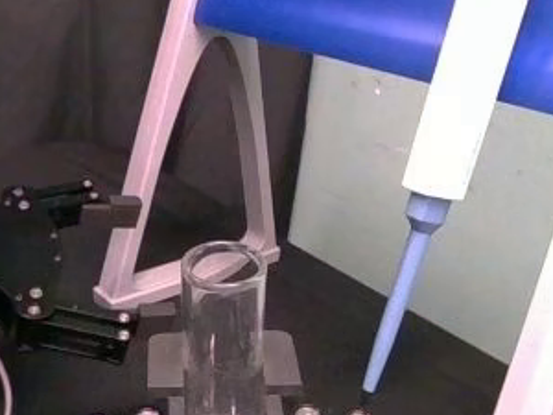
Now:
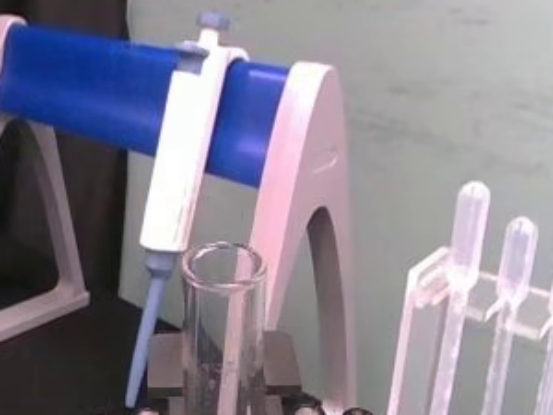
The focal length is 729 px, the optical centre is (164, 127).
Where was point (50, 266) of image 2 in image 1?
[234, 213]
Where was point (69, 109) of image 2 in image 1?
[297, 19]
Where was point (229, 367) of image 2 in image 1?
moved
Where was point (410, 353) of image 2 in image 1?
out of view
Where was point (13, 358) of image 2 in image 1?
hidden
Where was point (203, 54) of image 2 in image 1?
out of view
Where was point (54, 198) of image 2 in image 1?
[252, 135]
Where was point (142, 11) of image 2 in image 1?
out of view
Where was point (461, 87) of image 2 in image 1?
out of view
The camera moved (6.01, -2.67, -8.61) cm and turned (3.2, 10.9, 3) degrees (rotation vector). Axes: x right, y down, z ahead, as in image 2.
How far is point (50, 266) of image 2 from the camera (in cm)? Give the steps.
Same point in image 1: (234, 213)
Lens distortion: small
Without the rotation = (234, 213) rotated by (-3.2, -10.9, -3) degrees = (100, 254)
Shift in x = 100 - 50 = 50 px
Pixels from centre = 100 - 164 = -64 px
Depth = (focal length * move right - pixels from centre * move ahead) / shift = (729 * 6.01 - (-64) * (-8.61)) / 50 = (4381.29 - 551.04) / 50 = 3830.25 / 50 = 76.6 cm
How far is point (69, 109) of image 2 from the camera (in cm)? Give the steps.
Same point in image 1: (297, 19)
Lens distortion: small
Without the rotation = (297, 19) rotated by (-3.2, -10.9, -3) degrees = (152, 59)
Shift in x = 152 - 69 = 83 px
Pixels from centre = 152 - 164 = -12 px
Depth = (focal length * move right - pixels from centre * move ahead) / shift = (729 * 6.01 - (-12) * (-8.61)) / 83 = (4381.29 - 103.32) / 83 = 4277.97 / 83 = 51.5 cm
